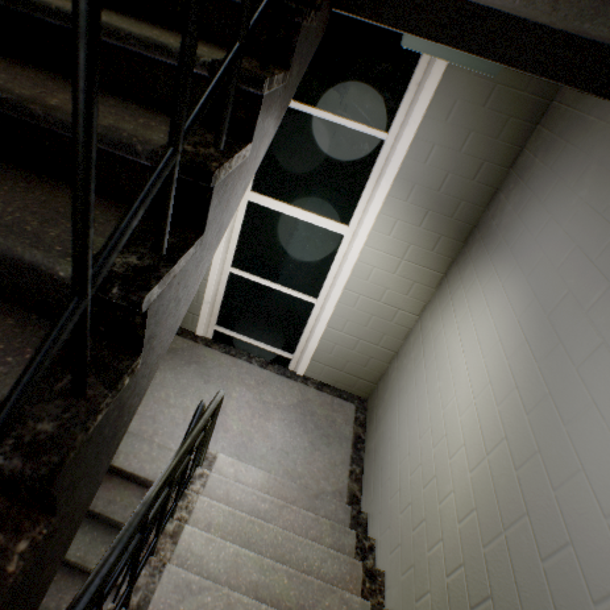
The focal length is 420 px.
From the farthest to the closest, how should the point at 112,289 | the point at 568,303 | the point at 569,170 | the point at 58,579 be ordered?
the point at 58,579 → the point at 569,170 → the point at 568,303 → the point at 112,289

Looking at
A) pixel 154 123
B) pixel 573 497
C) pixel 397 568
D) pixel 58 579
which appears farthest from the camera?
pixel 58 579

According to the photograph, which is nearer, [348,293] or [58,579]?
[58,579]

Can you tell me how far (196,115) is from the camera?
838 millimetres

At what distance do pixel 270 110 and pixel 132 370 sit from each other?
91cm

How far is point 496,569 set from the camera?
192 centimetres

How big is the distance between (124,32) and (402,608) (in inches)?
120

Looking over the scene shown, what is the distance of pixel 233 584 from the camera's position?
7.74 ft

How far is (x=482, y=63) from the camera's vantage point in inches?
87.4

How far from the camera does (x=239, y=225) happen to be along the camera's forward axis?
13.8ft

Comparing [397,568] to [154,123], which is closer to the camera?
[154,123]

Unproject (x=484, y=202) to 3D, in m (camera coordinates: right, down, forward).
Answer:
(1.43, -0.84, 3.57)

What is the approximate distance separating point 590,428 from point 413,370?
2.12m

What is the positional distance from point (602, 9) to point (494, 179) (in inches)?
88.9

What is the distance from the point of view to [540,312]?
2.31 metres

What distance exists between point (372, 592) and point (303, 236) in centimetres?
290

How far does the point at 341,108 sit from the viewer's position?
3.51 m

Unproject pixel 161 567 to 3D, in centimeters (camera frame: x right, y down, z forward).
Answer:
(-75, 135, 214)

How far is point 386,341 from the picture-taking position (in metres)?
4.46

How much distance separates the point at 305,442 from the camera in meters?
4.16

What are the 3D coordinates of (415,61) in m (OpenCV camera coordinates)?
(0.82, -1.86, 3.27)

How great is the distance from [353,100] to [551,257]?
1993 millimetres

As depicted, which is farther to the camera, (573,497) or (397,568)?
(397,568)
